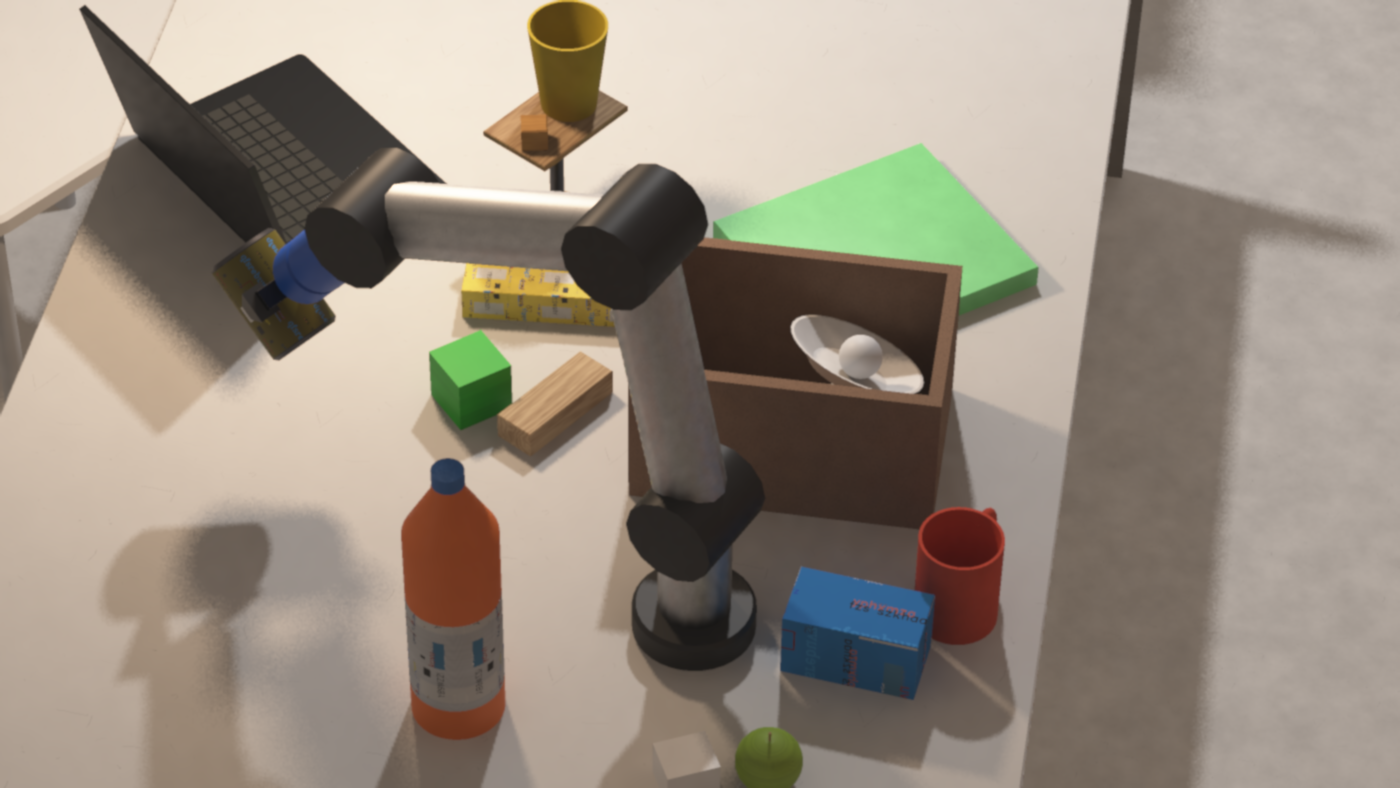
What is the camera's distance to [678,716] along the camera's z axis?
3.573 m

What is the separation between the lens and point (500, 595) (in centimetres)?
346.5

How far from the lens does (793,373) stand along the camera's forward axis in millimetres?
3888

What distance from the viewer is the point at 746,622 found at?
3.611 meters

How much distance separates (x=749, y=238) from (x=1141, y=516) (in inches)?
34.01

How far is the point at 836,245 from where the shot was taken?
4.004 meters

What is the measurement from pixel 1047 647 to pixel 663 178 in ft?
4.369

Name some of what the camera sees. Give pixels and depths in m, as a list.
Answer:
- block (555, 403): 3.823 m

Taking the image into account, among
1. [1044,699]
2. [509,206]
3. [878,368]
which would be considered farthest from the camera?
[1044,699]

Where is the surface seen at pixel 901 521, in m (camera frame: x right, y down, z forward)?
(0.196, 0.124, 3.745)

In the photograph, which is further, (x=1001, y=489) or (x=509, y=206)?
(x=1001, y=489)

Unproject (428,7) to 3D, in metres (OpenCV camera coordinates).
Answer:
(-0.305, -0.435, 4.318)

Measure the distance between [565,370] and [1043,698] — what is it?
87.7cm

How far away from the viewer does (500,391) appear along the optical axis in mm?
3835

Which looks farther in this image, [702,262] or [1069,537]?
[1069,537]

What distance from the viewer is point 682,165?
413.0cm

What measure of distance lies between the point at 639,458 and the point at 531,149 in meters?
0.390

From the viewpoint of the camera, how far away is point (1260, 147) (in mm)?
5147
